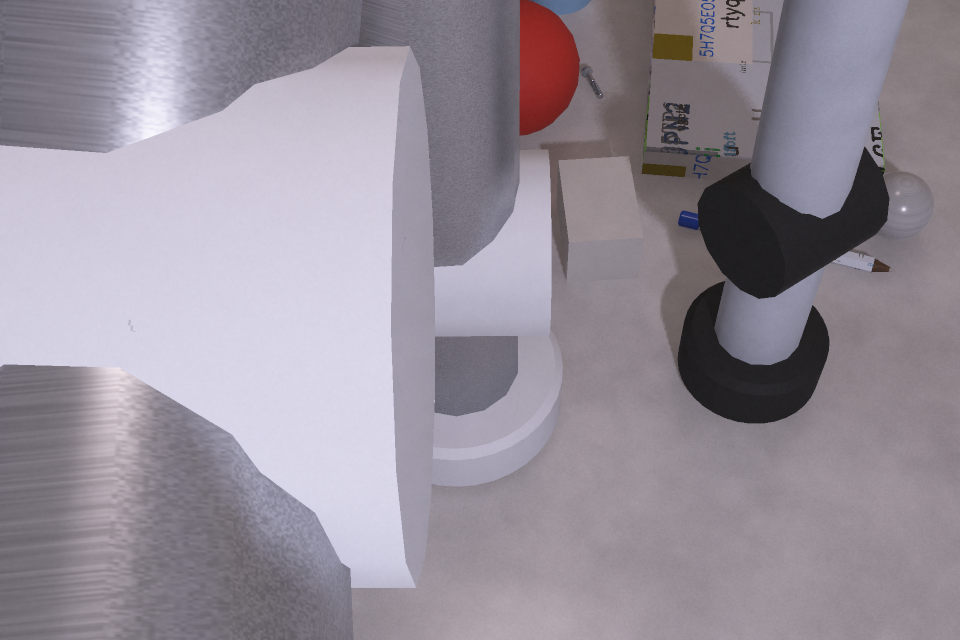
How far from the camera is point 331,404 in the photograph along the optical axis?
5.57 inches

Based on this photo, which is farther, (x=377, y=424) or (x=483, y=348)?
(x=483, y=348)

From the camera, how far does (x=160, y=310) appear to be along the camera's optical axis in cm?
14.0

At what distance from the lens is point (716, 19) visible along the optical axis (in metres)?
0.750

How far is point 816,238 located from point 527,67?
0.236 m

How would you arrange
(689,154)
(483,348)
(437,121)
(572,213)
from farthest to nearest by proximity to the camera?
1. (689,154)
2. (572,213)
3. (483,348)
4. (437,121)

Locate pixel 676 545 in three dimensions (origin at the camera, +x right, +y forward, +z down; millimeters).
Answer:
(95, 560, 109)

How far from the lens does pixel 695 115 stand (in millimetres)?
700

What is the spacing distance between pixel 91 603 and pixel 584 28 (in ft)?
2.299

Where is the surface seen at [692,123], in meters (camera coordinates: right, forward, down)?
(0.127, 0.696, -0.117)

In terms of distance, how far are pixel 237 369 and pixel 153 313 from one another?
0.012m

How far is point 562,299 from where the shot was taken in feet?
2.126

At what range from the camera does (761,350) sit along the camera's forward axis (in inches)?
22.36

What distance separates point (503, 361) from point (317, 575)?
403 mm

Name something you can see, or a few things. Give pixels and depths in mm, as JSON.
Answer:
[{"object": "ball", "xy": [907, 205], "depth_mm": 637}]

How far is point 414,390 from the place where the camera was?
0.564 feet

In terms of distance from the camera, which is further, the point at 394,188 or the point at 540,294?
the point at 540,294

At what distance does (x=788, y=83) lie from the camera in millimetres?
441
